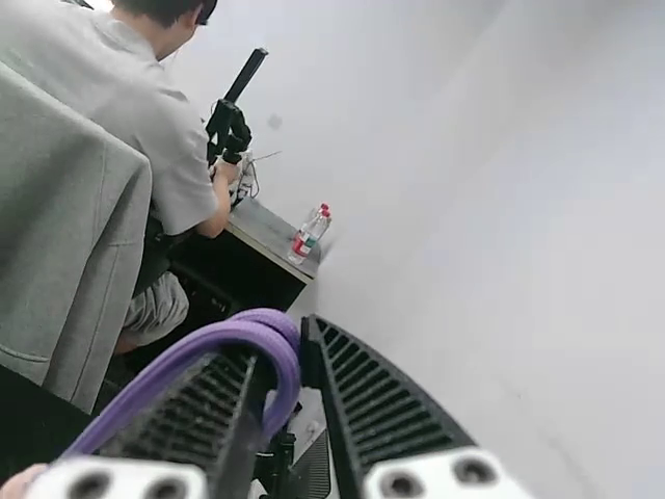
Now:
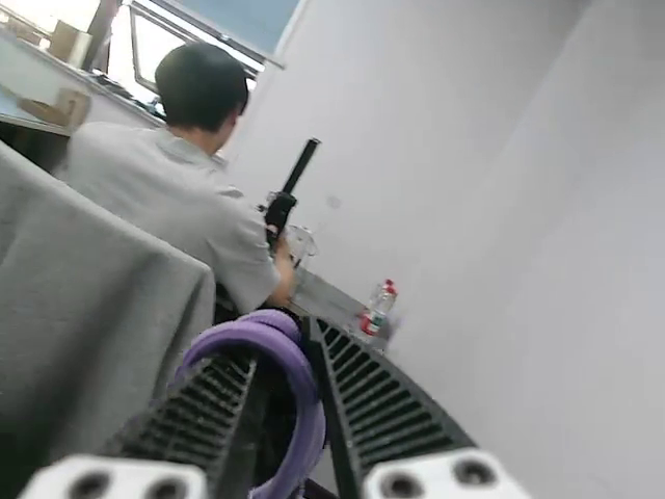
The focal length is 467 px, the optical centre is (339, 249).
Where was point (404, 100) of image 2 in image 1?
[354, 19]
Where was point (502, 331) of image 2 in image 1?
[430, 256]
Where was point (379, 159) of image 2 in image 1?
[324, 80]
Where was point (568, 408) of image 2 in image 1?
[483, 321]
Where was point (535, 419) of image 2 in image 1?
[452, 332]
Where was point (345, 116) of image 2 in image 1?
[291, 30]
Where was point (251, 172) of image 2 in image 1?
[187, 80]
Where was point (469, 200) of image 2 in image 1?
[409, 132]
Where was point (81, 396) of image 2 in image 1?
[5, 283]
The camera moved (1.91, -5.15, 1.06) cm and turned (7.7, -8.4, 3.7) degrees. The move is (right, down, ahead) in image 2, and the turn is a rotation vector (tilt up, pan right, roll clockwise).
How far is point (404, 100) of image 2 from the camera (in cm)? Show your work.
Same point in image 1: (354, 19)
Lens distortion: small
Without the rotation = (354, 19) rotated by (-7.7, 8.4, -3.7) degrees = (408, 88)
Shift in y = 88 - 100 = -12 px
Pixels from centre = 88 - 249 = -161 px
Depth = (focal length * move down - pixels from centre * move ahead) / shift = (467 * (-5.15) - (-161) * 1.06) / (-12) = (-2405.05 - (-170.66)) / (-12) = -2234.39 / (-12) = 186.2 cm
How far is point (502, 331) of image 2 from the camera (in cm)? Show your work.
Same point in image 1: (430, 256)
Lens distortion: small
Without the rotation = (430, 256) rotated by (-7.7, 8.4, -3.7) degrees = (508, 312)
Shift in y = 312 - 331 = -19 px
Pixels from centre = 312 - 249 = 63 px
Depth = (focal length * move down - pixels from centre * move ahead) / shift = (467 * (-5.15) - 63 * 1.06) / (-19) = (-2405.05 - 66.78) / (-19) = -2471.83 / (-19) = 130.1 cm
